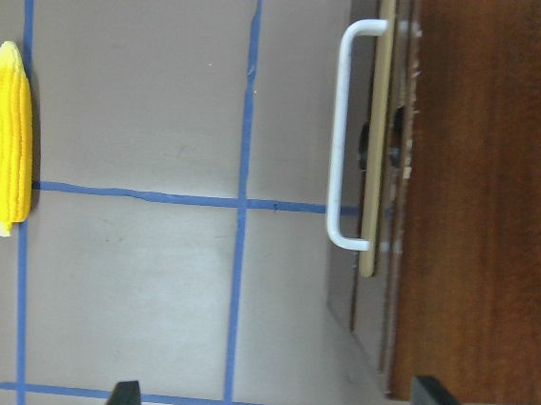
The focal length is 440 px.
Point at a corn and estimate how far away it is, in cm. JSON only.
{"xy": [5, 129], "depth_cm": 44.5}
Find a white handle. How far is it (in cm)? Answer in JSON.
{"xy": [367, 28], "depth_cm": 31.4}
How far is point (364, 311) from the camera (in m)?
0.34
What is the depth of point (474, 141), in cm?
28.0
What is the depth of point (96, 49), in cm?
47.3
